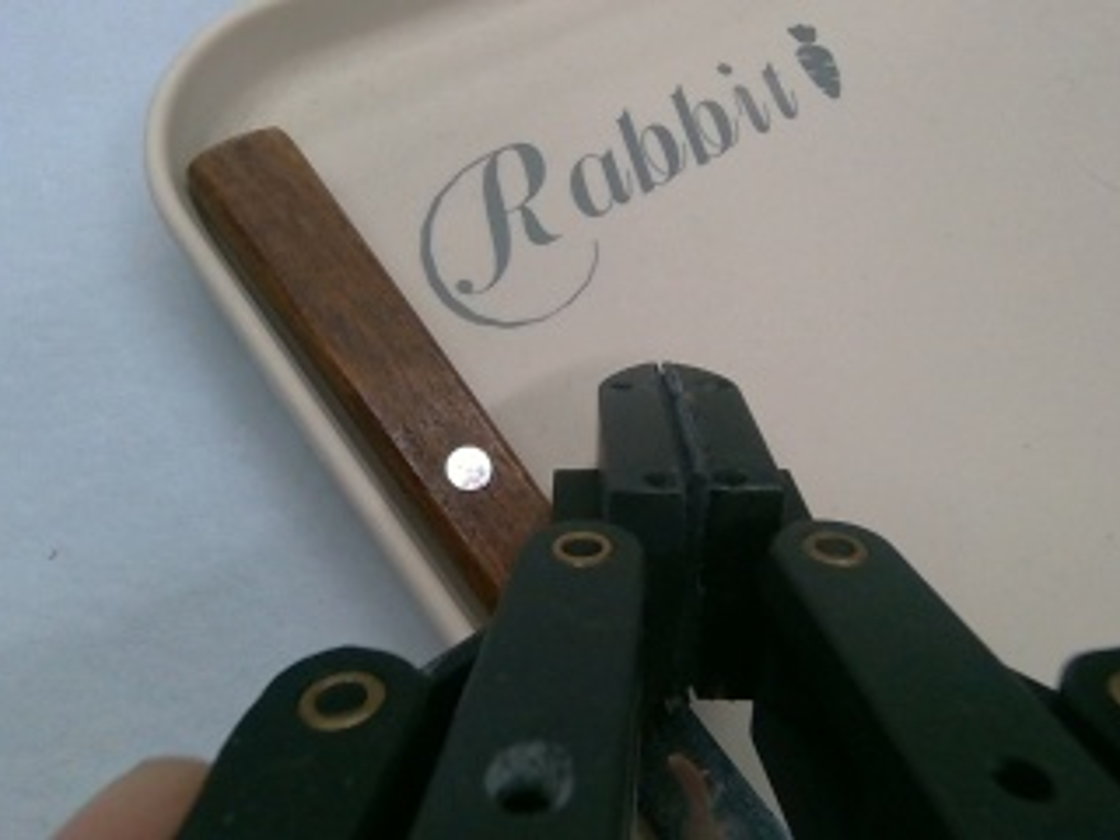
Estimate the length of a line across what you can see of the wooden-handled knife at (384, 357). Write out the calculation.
Actual size ≈ 1.6 cm
Opposite edges: (327, 397), (425, 330)
Size in pixels = √((425 - 327)² + (397 - 330)²) = 119 px
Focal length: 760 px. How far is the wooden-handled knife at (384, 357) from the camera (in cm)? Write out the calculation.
Depth = focal length · actual size / size in pixels = 760 · 1.6 / 119 = 10.2 cm
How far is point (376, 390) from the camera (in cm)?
9.9
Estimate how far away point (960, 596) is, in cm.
11.8
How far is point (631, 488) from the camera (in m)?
0.08
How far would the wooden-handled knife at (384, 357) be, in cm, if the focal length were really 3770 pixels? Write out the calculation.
Depth = focal length · actual size / size in pixels = 3770 · 1.6 / 119 = 50.7 cm
